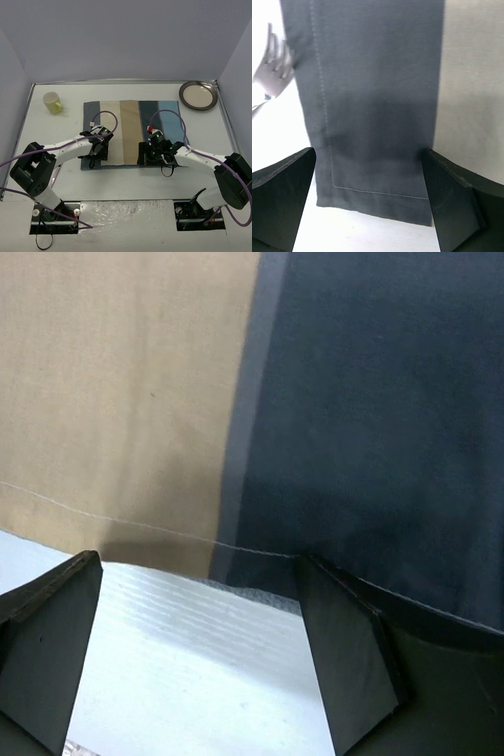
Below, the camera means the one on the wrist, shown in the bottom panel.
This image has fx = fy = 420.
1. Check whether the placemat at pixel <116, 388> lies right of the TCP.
no
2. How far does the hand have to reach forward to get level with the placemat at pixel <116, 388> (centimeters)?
4.2 cm
